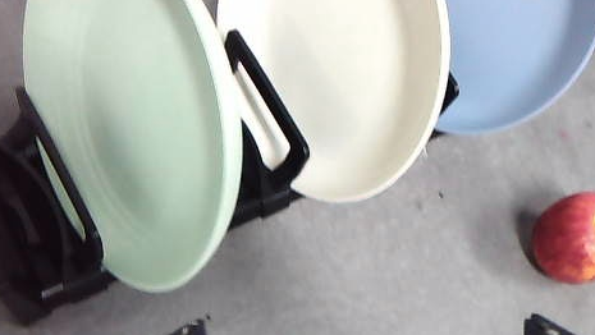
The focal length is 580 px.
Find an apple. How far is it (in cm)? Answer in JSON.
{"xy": [582, 237], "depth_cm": 45.1}
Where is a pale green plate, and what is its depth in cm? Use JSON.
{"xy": [133, 91], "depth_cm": 33.6}
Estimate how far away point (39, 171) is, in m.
0.38
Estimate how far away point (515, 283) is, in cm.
48.6
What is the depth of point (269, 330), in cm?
40.3
